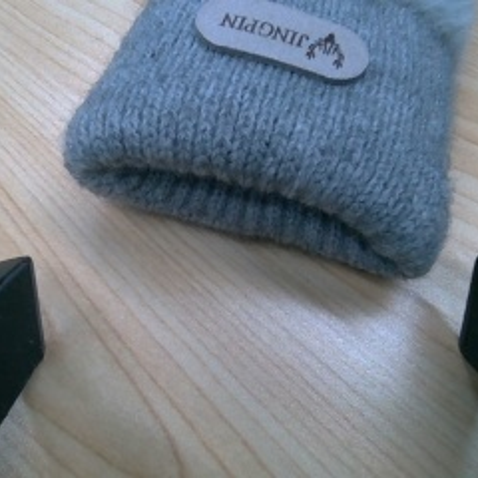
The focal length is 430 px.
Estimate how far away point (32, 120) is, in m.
0.126
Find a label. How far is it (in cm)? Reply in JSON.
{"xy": [259, 28], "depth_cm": 8.9}
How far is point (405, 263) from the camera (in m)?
0.089
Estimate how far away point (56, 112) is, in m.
0.127
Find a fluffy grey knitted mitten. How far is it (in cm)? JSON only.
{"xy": [267, 154], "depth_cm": 8.1}
